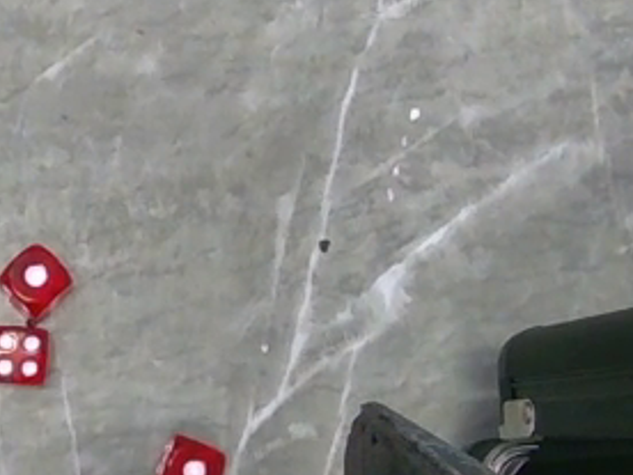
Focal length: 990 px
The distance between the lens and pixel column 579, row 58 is 15 inches.
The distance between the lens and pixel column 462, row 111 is 14 inches.
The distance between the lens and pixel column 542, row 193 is 14 inches.
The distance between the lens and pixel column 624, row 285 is 14 inches.
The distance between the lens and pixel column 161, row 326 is 12 inches.
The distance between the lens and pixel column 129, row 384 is 12 inches.
